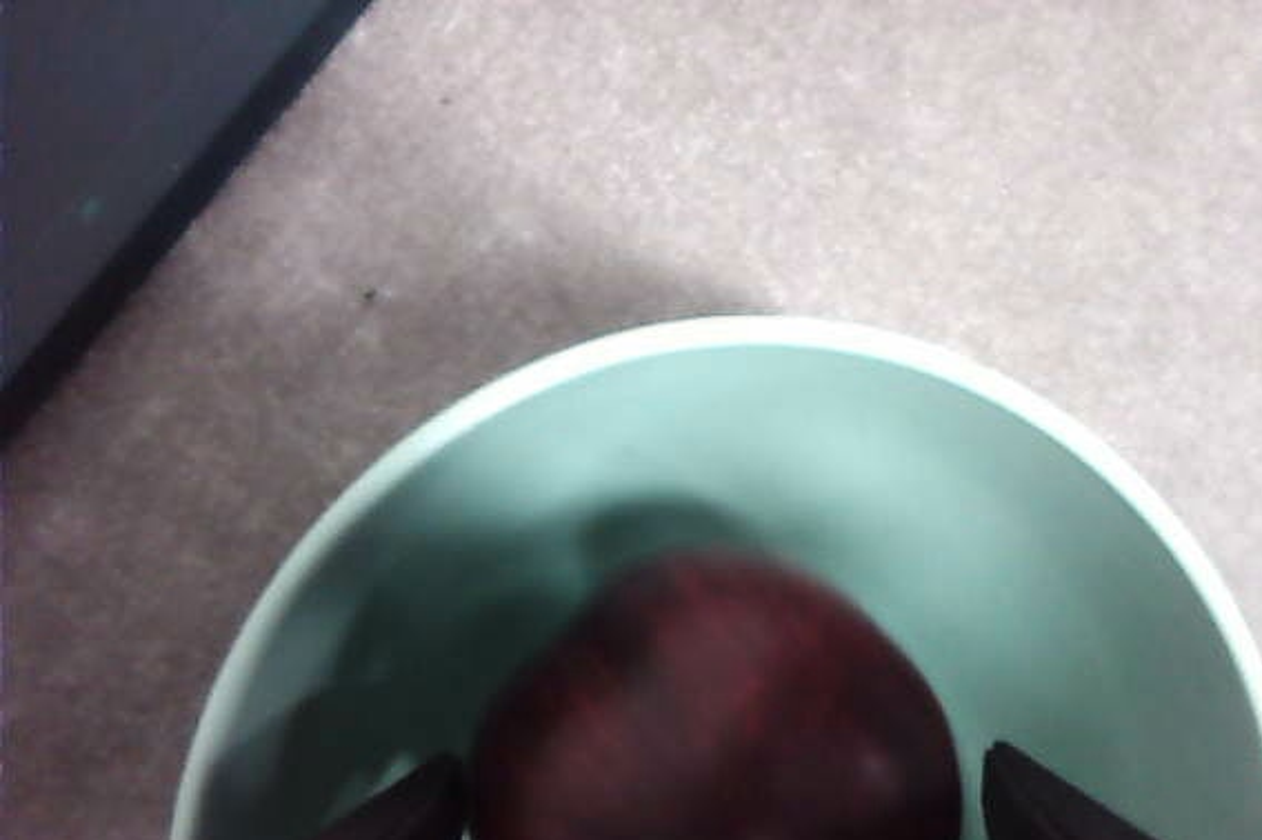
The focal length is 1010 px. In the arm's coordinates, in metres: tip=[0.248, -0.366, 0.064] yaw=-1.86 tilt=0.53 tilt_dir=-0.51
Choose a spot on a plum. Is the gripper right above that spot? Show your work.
Plum: at (725, 812)
Spot straight below the gripper: (736, 777)
Error right in the picture ≈ -0.004 m
Error up in the picture ≈ -0.001 m
Picture right, in the arm's axes = (cos(yaw), sin(yaw)) = (cos(-1.86), sin(-1.86)) = (-0.285, -0.958)
Picture up, in the arm's axes = (-sin(yaw), cos(yaw)) = (0.958, -0.285)
Move = error right × picture right + error up × picture up = -0.004 × (-0.285, -0.958) + (-0.001) × (0.958, -0.285) = (0.000, 0.004) m
New position = tip + move = (0.248, -0.366) + (0.000, 0.004) = (0.248, -0.362) m
Distance to move = √(0.000² + 0.004²) = 0.004 m
Lined up (within 0.02 m)? 0.004 < 0.02, so yes
